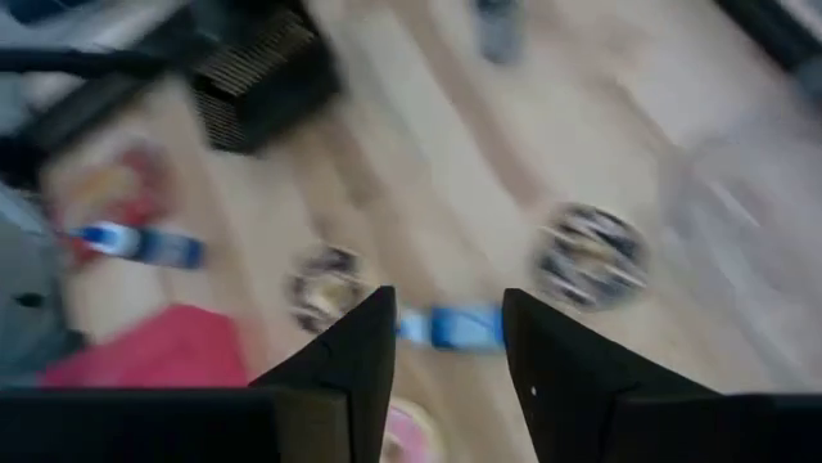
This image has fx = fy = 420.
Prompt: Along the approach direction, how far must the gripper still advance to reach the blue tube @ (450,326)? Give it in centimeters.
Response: 18.4 cm

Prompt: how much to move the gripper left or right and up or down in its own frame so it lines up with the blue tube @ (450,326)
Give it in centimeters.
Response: right by 1.9 cm; down by 12.6 cm

